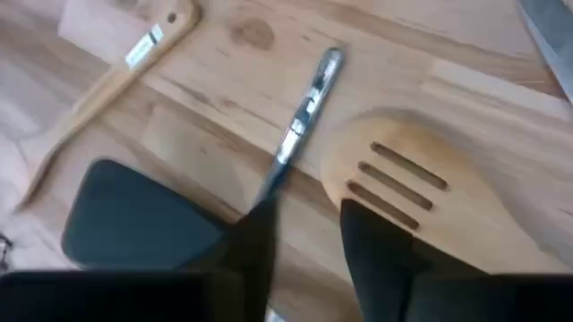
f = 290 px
Input: Which half of the photo could you skip when looking for the turner at (392, 168), right or left?
(A) left
(B) right
Output: A
Input: A curtain is raised over the photo from its bottom edge. Which of the wooden handle at (177, 19) or the turner at (392, 168) gets covered first?
(A) the turner
(B) the wooden handle
Output: A
Input: In a horizontally mirrored copy of this shot, the turner at (392, 168) sits on which side of the wooden handle at (177, 19), left or right?
(A) right
(B) left
Output: B
Input: Suppose a leash fixed at the camera lets a toy go as far as the silver metal knife at (548, 13) at most. Could the toy get to the wooden handle at (177, 19)?
(A) no
(B) yes
Output: A
Input: Does the silver metal knife at (548, 13) lie within pixel columns width / 2 to width?
(A) no
(B) yes
Output: B
Input: To approach the silver metal knife at (548, 13) from the side facing the wooden handle at (177, 19), do I come in from the right or left, in the camera view?
(A) left
(B) right
Output: A
